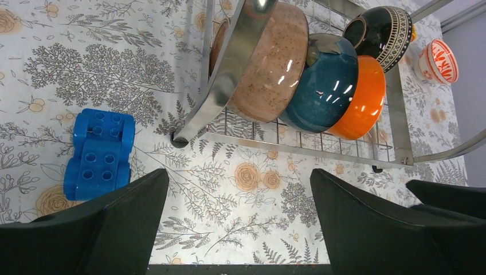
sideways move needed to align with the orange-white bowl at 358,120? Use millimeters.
140mm to the right.
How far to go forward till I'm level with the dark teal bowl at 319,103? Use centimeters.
11.6cm.
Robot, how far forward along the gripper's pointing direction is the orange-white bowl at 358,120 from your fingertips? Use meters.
0.128m.
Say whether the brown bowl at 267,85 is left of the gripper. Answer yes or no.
No.
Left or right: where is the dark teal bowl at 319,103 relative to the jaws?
Right.
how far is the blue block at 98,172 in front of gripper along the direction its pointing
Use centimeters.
4.5cm.
